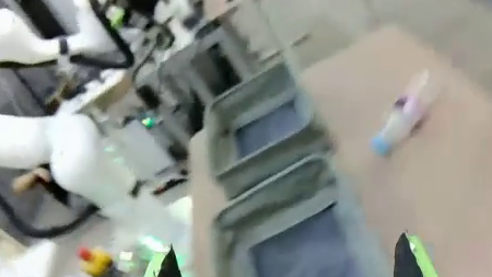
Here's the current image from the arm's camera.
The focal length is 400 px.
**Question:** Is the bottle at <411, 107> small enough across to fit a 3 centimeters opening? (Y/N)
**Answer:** N.

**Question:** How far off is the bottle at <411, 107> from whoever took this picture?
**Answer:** 633 millimeters.

